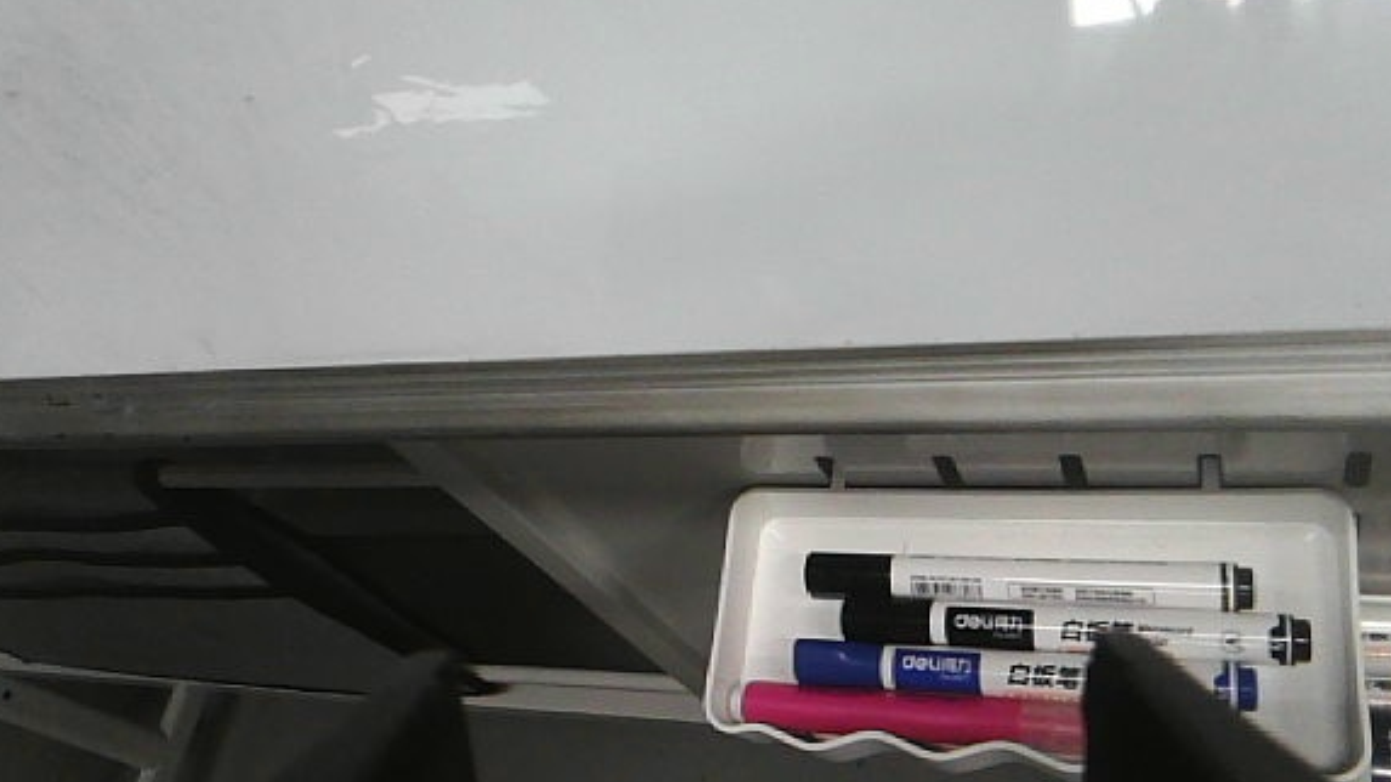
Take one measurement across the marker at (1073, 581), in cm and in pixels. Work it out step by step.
True size ≈ 14.5 cm
Edges: (804, 571), (1253, 588)
Apparent size = sqrt((1253 - 804)^2 + (588 - 571)^2) = 449 px
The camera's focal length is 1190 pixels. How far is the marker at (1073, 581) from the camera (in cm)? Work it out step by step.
Depth = focal length * true size / apparent size = 1190 * 14.5 / 449 = 38.4 cm
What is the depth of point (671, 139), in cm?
25.9
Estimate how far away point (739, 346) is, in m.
0.271
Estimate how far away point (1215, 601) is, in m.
0.369
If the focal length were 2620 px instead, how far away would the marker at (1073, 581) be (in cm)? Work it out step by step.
Depth = focal length * true size / apparent size = 2620 * 14.5 / 449 = 84.6 cm
